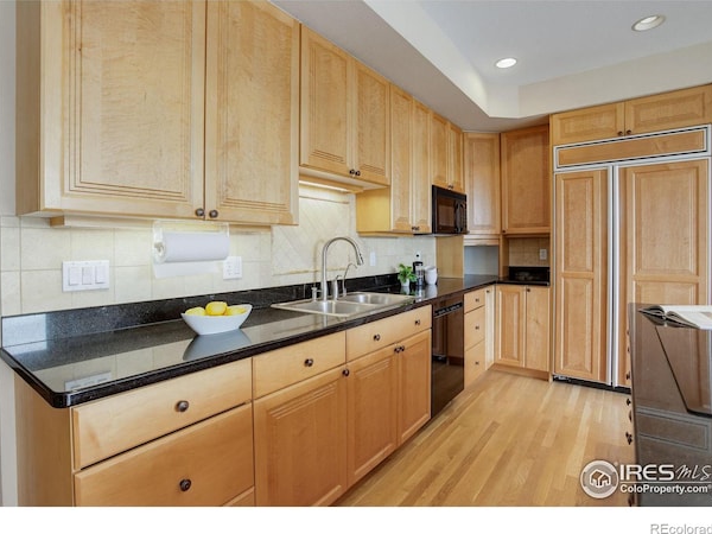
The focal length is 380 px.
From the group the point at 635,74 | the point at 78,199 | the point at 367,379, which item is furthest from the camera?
the point at 635,74

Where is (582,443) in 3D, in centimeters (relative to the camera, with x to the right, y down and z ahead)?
(134, 105, 230)

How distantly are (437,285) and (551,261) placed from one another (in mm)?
1004

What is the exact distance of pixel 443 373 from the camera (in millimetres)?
2517

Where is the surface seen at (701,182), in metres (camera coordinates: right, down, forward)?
(2.36, -0.58, 2.66)

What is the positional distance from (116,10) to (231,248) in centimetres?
100

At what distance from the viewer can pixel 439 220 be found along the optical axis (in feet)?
9.91

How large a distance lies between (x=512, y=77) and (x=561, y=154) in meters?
0.75

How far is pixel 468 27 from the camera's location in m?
2.35

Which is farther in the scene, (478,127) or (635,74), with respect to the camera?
(478,127)

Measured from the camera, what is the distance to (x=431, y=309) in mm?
2384

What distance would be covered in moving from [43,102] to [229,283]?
1004 millimetres

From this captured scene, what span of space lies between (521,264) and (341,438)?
9.56ft

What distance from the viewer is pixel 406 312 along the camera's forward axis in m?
2.11

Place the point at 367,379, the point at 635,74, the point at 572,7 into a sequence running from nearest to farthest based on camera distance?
the point at 367,379 → the point at 572,7 → the point at 635,74

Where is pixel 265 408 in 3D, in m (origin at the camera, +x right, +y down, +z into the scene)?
(-0.31, 0.48, 1.29)

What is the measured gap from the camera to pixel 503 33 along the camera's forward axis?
95.6 inches

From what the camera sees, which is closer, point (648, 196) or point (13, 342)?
point (13, 342)

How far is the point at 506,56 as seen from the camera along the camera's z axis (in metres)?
2.73

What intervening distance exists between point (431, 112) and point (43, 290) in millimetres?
2702

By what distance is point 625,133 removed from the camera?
2.89 m

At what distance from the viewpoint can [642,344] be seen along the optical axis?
1.24 metres

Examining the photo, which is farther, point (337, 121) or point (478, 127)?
point (478, 127)
